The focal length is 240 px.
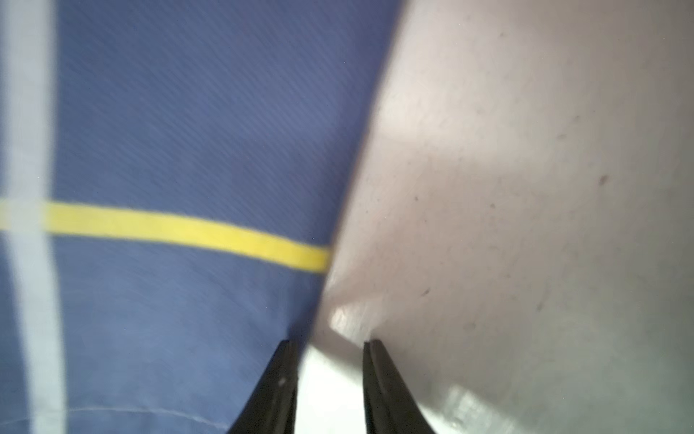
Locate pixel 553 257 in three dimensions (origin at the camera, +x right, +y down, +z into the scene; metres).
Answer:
(0.067, 0.012, 0.074)

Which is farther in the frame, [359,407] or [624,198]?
[359,407]

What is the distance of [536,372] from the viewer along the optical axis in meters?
0.080

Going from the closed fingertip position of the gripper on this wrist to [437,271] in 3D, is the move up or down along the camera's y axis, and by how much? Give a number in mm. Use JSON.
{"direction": "up", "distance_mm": 33}

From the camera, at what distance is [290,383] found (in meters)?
0.080

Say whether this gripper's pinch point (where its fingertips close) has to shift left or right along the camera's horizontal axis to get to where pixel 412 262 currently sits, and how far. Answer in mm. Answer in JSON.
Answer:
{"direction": "right", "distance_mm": 27}

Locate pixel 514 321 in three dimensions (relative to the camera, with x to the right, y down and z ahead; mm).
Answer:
(59, 32, 80)

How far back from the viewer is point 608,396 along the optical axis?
74 mm

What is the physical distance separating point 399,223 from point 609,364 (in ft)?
0.240

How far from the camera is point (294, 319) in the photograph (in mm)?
102

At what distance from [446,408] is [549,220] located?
0.072m

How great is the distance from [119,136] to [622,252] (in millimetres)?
156

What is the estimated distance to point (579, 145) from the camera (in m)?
0.069

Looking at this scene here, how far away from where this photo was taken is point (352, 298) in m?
0.096

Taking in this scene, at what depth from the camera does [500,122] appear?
0.242ft

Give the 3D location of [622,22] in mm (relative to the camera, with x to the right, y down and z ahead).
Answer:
(75, -47, 63)

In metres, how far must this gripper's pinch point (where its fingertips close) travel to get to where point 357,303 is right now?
0.020

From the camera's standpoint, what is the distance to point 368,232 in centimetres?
9.1

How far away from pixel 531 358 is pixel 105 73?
0.525 feet

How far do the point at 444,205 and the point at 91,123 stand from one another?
0.118 metres

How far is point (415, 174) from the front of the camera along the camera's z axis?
0.083m

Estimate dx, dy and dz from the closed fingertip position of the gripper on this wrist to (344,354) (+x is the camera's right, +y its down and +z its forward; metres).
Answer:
(0.003, 0.002, 0.005)

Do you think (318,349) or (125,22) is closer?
(125,22)

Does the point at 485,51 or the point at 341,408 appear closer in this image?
the point at 485,51
